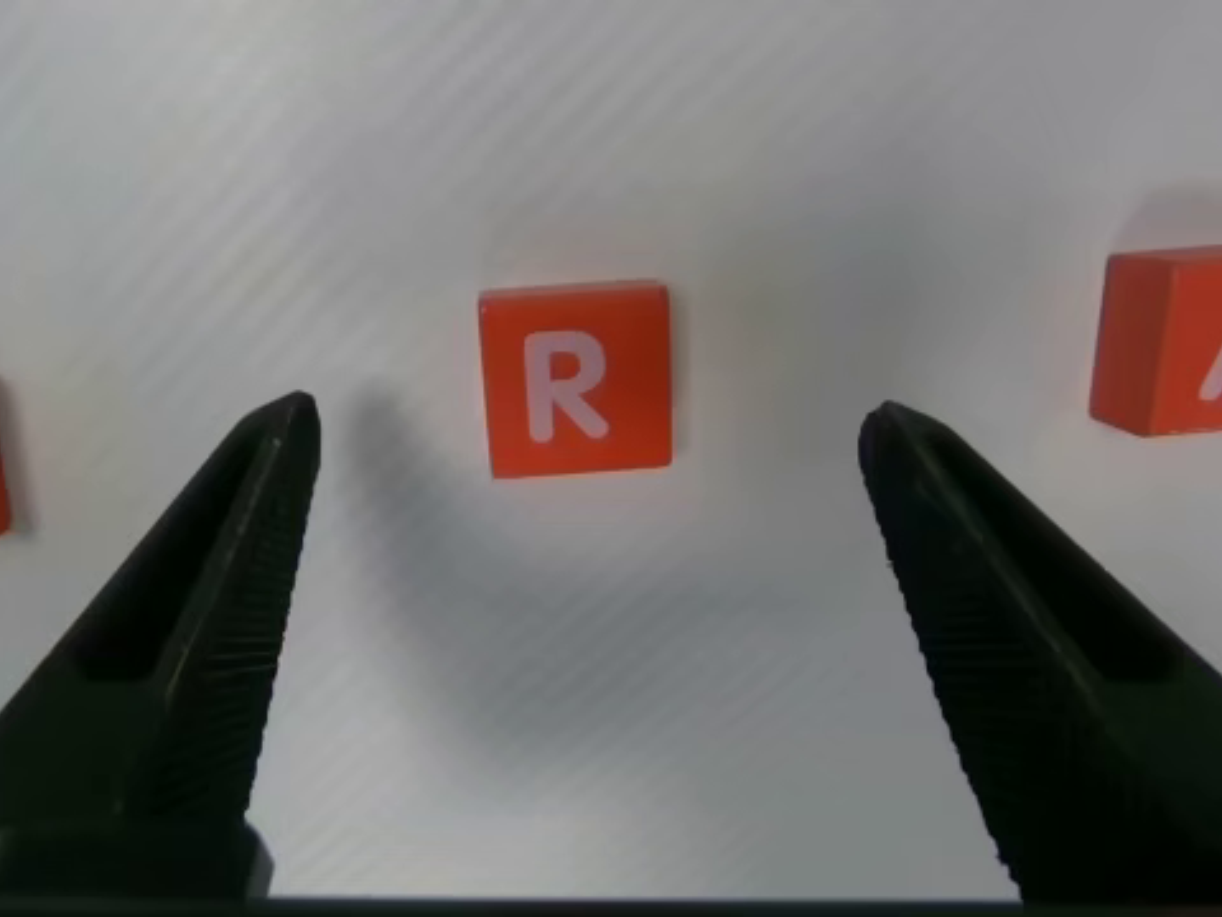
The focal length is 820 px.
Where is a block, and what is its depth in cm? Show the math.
Location: (571, 340)
Endpoints: (572, 285), (585, 470)
Apparent size = √((585 − 572)² + (470 − 285)²) = 185 px
Actual size ≈ 3.0 cm
Distance = focal length × actual size / apparent size = 820 × 3.0 / 185 = 13.3 cm
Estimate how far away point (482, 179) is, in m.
0.13
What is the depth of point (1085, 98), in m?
0.13
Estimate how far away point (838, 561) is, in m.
0.16
